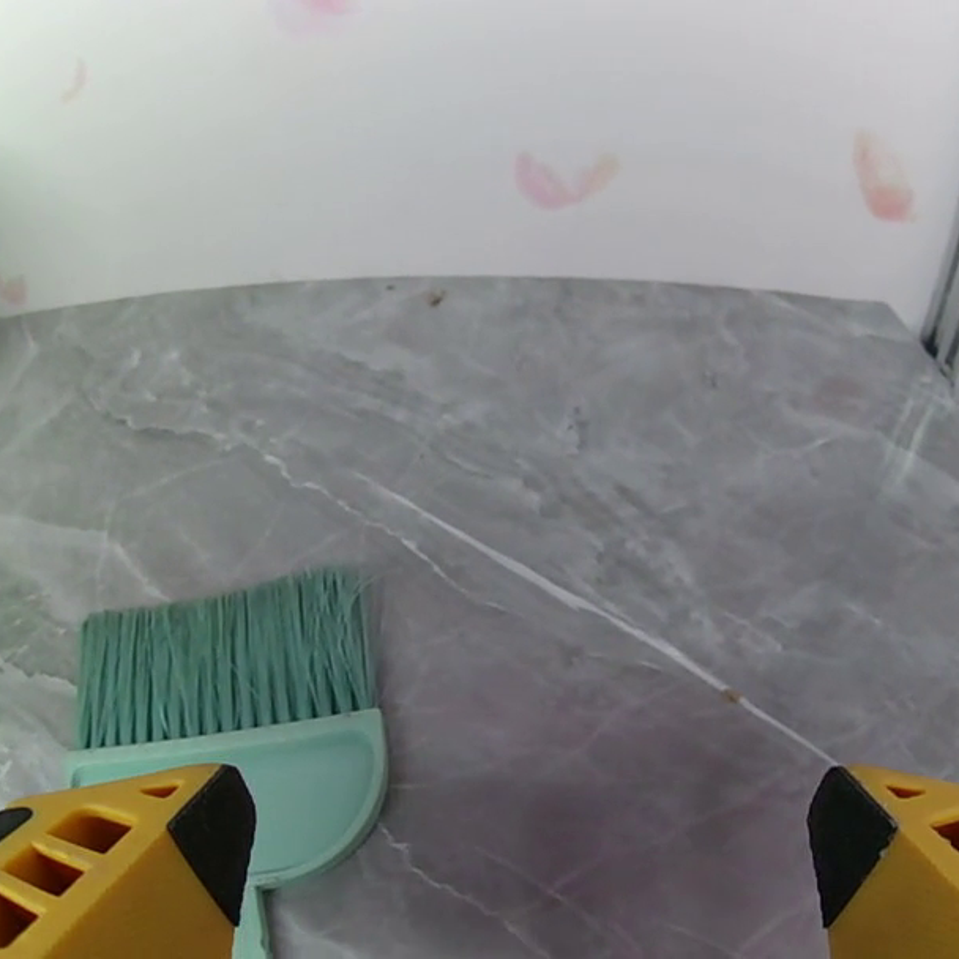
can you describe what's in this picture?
a small teal brush with its bristles pointing away from the camera lies on a grey marble-look surface with white veins. behind it is a white backdrop with faint pink petal-like marks. two yellow gripper fingers with black tips poke in at the bottom corners.
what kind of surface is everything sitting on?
it's a grey surface with a marble-like pattern.
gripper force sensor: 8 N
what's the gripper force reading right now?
the gripper force sensor reads 8 N.
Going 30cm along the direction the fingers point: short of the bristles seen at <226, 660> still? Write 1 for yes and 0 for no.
0
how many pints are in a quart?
two pints
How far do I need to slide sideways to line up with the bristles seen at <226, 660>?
11.1cm left
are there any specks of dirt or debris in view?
yes, a few small brown ones
